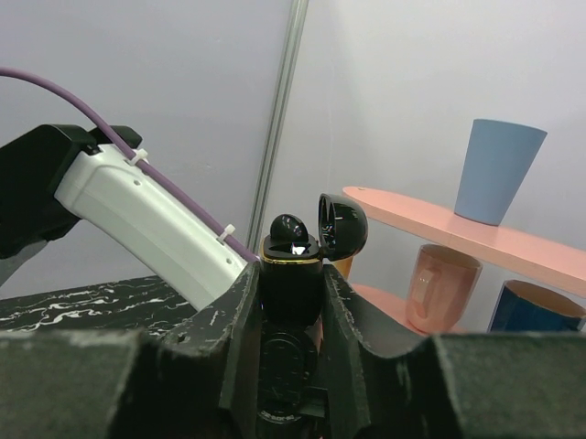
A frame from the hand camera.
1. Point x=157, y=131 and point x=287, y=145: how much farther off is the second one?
0.206 m.
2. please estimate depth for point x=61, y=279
0.774 m.
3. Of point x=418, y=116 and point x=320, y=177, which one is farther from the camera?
Point x=320, y=177.
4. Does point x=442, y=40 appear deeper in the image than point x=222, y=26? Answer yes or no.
No.
